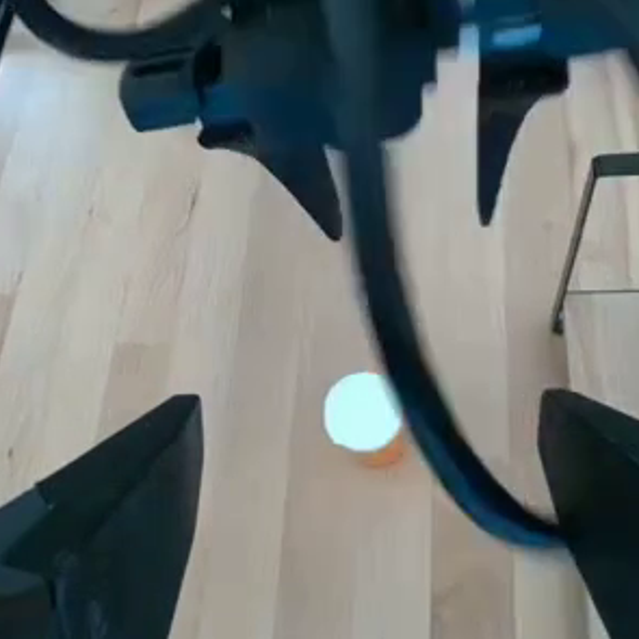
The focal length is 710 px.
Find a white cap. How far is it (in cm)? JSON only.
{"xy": [362, 414], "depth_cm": 39.7}
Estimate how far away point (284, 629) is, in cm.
42.0
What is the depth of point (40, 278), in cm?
56.3
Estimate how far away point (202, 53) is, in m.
0.243
